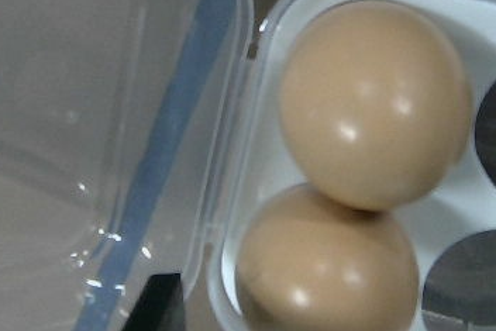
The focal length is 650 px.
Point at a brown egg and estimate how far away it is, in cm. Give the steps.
Position in the image: (326, 268)
Opposite edges: (238, 255), (412, 317)
Apparent size = √((412 − 238)² + (317 − 255)²) = 185 px
Physical size ≈ 4.0 cm
Distance from the camera = focal length × physical size ÷ apparent size = 650 × 4.0 ÷ 185 = 14.1 cm
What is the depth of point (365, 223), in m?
0.140
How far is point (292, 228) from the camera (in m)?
0.140
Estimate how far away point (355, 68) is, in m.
0.129
